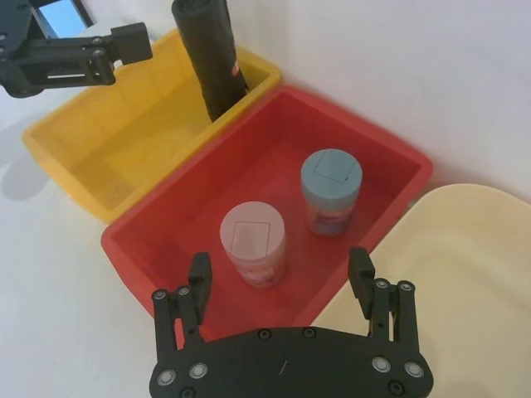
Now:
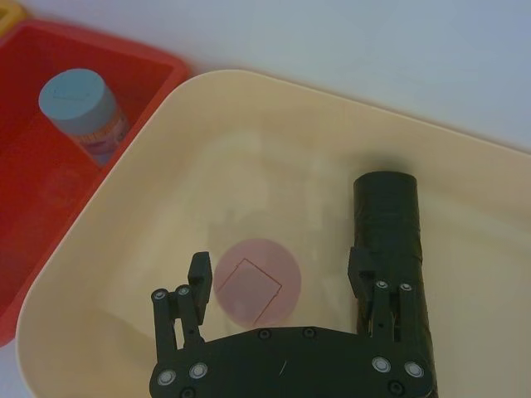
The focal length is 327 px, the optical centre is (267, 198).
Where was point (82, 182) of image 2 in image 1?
[291, 238]
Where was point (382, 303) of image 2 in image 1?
on the gripper
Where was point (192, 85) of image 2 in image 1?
[444, 192]
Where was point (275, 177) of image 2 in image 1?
[488, 295]
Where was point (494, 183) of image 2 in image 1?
out of view
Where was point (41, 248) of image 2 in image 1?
[245, 290]
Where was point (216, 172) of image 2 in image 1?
[423, 270]
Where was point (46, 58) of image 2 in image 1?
[284, 116]
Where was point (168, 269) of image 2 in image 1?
hidden
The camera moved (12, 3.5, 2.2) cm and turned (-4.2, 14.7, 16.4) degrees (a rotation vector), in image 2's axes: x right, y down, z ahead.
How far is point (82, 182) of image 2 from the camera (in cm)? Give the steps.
In image 1: (291, 238)
Lens distortion: small
Corrected for the turn = (291, 238) rotated by (4.2, -14.7, -16.4) degrees = (215, 218)
Parallax in x = 215 − 82 = 133 px
Pixels from centre = 215 − 267 = -52 px
Depth = (focal length × move right − pixels from centre × move ahead) / parallax = (327 × 12 − (-52) × 2.2) / 133 = (3924 − (-114.4)) / 133 = 4038.4 / 133 = 30.4 cm
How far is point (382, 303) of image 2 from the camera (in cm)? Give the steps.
In image 1: it moves with the camera, so can't triangulate
Depth by eye ≈ 14.0 cm
